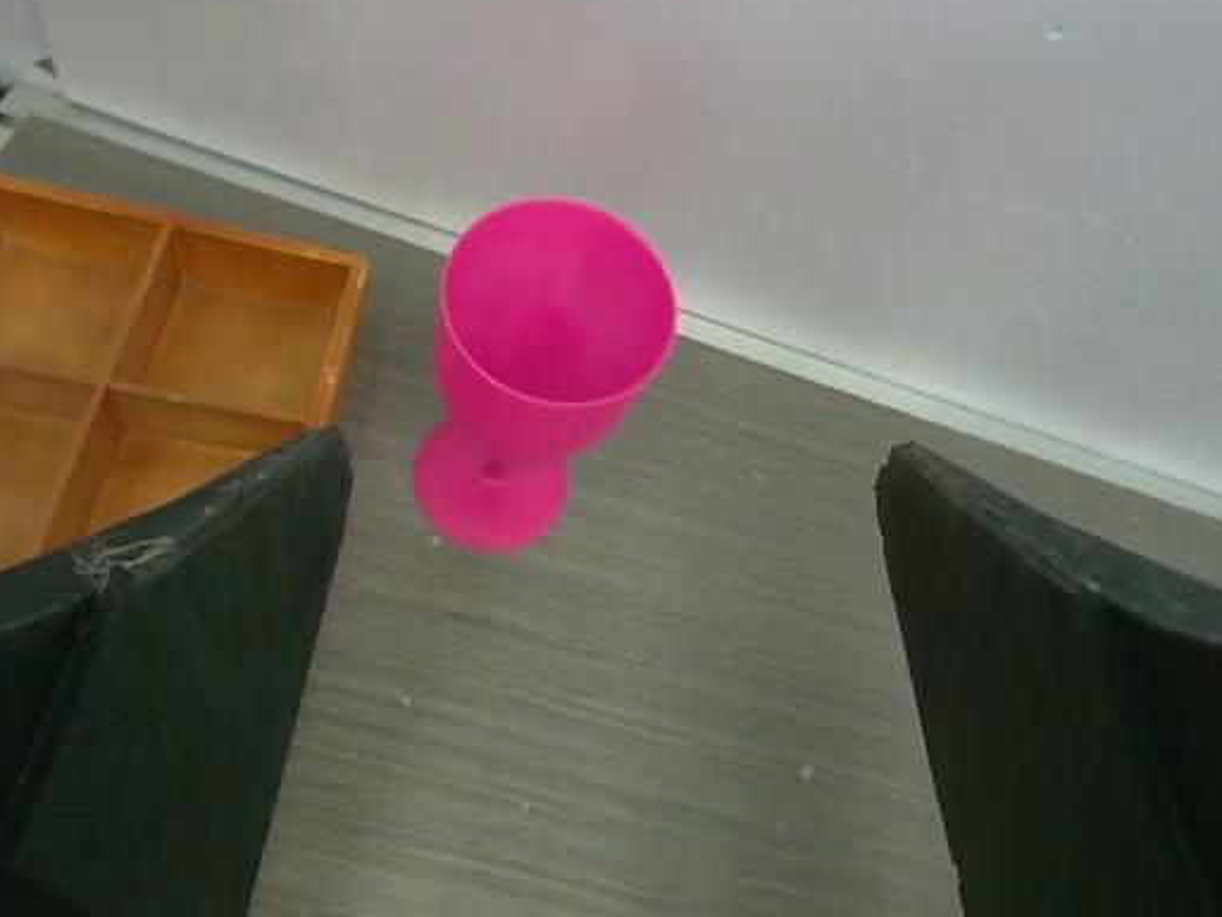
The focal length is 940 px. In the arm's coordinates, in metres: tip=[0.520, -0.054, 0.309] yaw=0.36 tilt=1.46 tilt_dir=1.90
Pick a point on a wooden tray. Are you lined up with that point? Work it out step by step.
Wooden tray: at (8, 406)
Going straight down, the gripper lands at: (416, 758)
Offset right in the picture ≈ -0.193 m
Offset up in the picture ≈ 0.129 m
Picture right, in the arm's axes = (cos(yaw), sin(yaw)) = (cos(0.36), sin(0.36)) = (0.936, 0.352)
Picture up, in the arm's axes = (-sin(yaw), cos(yaw)) = (-0.352, 0.936)
Move = offset right * picture right + offset up * picture up = -0.193 * (0.936, 0.352) + 0.129 * (-0.352, 0.936) = (-0.226, 0.053) m
Target = tip + move = (0.520, -0.054) + (-0.226, 0.053) = (0.294, -0.001) m
Length of the move = sqrt((-0.226)^2 + 0.053^2) = 0.232 m
Lined up (within 0.02 m)? 0.232 >= 0.02, so no
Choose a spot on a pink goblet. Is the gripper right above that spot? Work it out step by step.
Pink goblet: at (558, 303)
Going straight down, the gripper lands at: (416, 758)
Offset right in the picture ≈ 0.026 m
Offset up in the picture ≈ 0.157 m
Picture right, in the arm's axes = (cos(yaw), sin(yaw)) = (cos(0.36), sin(0.36)) = (0.936, 0.352)
Picture up, in the arm's axes = (-sin(yaw), cos(yaw)) = (-0.352, 0.936)
Move = offset right * picture right + offset up * picture up = 0.026 * (0.936, 0.352) + 0.157 * (-0.352, 0.936) = (-0.031, 0.156) m
Target = tip + move = (0.520, -0.054) + (-0.031, 0.156) = (0.489, 0.102) m
Length of the move = sqrt((-0.031)^2 + 0.156^2) = 0.159 m
Lined up (within 0.02 m)? 0.159 >= 0.02, so no
